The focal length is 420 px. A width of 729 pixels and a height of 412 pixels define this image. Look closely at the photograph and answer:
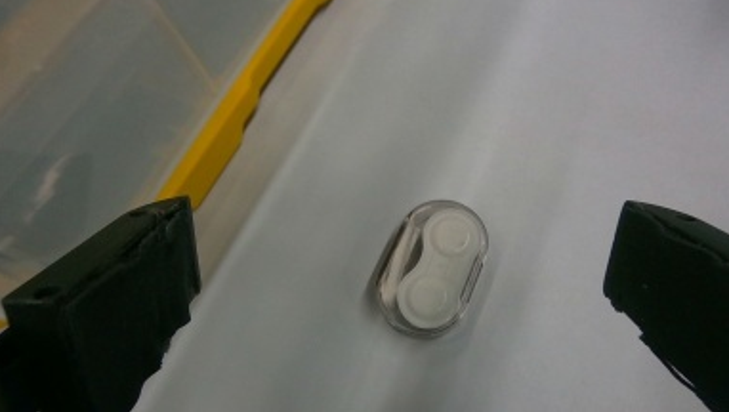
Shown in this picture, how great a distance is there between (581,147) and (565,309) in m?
0.087

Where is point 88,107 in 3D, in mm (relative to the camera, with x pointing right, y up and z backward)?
(-115, 41, -170)

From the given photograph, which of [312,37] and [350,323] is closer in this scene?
[350,323]

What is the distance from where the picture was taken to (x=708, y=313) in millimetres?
67

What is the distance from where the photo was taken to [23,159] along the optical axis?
15.2 cm

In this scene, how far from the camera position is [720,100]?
0.708 feet

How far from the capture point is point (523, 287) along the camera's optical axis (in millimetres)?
192

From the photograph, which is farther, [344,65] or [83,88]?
[344,65]

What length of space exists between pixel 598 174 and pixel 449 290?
0.333 feet

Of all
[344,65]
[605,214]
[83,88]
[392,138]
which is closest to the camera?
[83,88]

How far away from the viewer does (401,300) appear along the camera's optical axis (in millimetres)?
181

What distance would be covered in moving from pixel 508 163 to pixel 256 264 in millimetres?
143

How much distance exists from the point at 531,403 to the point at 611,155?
0.129 meters

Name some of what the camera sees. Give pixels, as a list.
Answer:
- small clear oval case (430,266)

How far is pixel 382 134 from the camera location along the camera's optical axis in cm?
23.9

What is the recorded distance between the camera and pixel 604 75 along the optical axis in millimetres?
233

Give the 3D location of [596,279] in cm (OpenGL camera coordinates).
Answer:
(10.6, -3.4, -18.9)

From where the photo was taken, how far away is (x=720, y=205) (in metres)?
0.194
